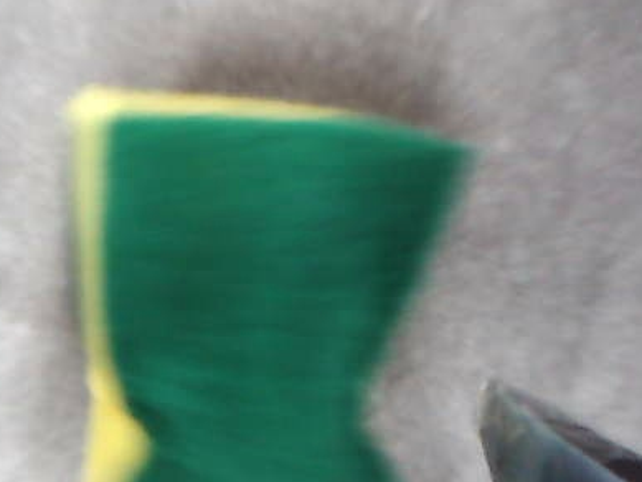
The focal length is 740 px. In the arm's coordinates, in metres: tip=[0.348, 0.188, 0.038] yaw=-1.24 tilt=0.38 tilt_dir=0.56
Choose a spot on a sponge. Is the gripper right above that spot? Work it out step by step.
Sponge: pixel (246, 390)
Going straight down, the gripper lands at: (225, 399)
Offset right in the picture ~ 0.004 m
Offset up in the picture ~ 0.002 m
Picture right, in the arm's axes = (cos(yaw), sin(yaw)) = (cos(-1.24), sin(-1.24)) = (0.325, -0.946)
Picture up, in the arm's axes = (-sin(yaw), cos(yaw)) = (0.946, 0.325)
Move = offset right * picture right + offset up * picture up = 0.004 * (0.325, -0.946) + 0.002 * (0.946, 0.325) = (0.003, -0.003) m
Goal = tip + move = (0.348, 0.188) + (0.003, -0.003) = (0.351, 0.185) m
Length of the move = sqrt(0.003**2 + (-0.003)**2) = 0.004 m
Lined up (within 0.02 m)? 0.004 < 0.02, so yes
